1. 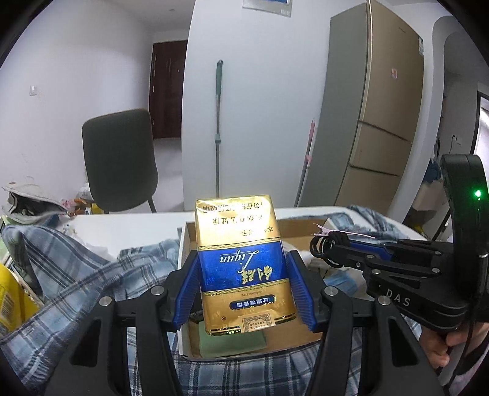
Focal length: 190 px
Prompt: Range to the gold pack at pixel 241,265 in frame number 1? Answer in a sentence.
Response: Along the camera's viewing axis, the gold pack at pixel 241,265 in frame number 1 is 107 millimetres out.

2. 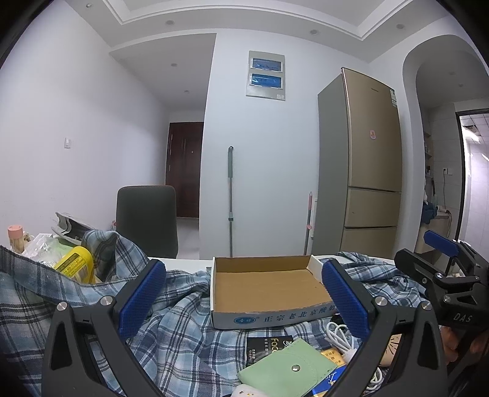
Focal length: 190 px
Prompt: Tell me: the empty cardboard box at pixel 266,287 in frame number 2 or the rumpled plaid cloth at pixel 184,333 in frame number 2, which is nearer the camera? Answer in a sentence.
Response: Depth-wise, of the empty cardboard box at pixel 266,287 in frame number 2 and the rumpled plaid cloth at pixel 184,333 in frame number 2, the nearer is the rumpled plaid cloth.

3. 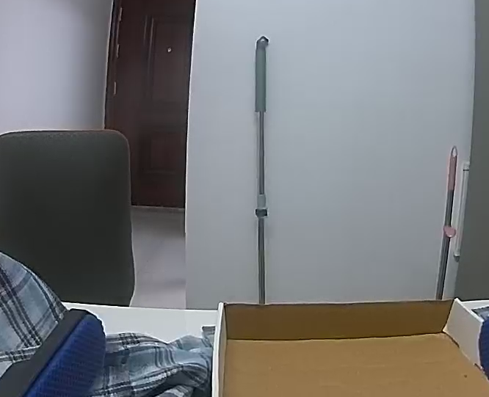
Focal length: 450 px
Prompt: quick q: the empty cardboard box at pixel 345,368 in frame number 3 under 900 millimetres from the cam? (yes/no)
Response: yes

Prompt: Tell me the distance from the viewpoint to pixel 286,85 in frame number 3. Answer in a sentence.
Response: The range from the camera to pixel 286,85 in frame number 3 is 1416 millimetres.

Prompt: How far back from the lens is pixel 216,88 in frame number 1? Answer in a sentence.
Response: The distance from the camera to pixel 216,88 in frame number 1 is 1050 millimetres.

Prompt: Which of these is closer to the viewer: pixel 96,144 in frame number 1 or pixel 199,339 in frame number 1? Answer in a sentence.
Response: Looking at pixel 96,144 in frame number 1 and pixel 199,339 in frame number 1, what sits nearer the lens is pixel 199,339 in frame number 1.

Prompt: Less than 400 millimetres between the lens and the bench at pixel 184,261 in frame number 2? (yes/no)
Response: no

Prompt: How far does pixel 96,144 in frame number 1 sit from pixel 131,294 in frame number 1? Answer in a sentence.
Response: The segment joining pixel 131,294 in frame number 1 and pixel 96,144 in frame number 1 has a length of 790 millimetres.

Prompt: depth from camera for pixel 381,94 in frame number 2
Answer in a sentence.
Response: The estimated depth of pixel 381,94 in frame number 2 from the camera is 898 millimetres.

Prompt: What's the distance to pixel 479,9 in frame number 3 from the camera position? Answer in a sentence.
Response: From where the picture was taken, pixel 479,9 in frame number 3 is about 1275 millimetres away.

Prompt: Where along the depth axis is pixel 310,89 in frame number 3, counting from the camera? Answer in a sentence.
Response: Pixel 310,89 in frame number 3 lies at roughly 1415 millimetres from the camera.

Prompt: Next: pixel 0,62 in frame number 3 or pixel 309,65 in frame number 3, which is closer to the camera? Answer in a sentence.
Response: Between pixel 0,62 in frame number 3 and pixel 309,65 in frame number 3, the one that comes first in depth is pixel 309,65 in frame number 3.

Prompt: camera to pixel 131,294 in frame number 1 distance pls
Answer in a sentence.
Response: Pixel 131,294 in frame number 1 has a depth from the camera of 161 millimetres.

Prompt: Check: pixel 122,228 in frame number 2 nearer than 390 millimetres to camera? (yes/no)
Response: no

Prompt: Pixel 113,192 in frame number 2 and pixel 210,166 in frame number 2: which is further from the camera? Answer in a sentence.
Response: Measured from the camera, the farther of pixel 113,192 in frame number 2 and pixel 210,166 in frame number 2 is pixel 113,192 in frame number 2.

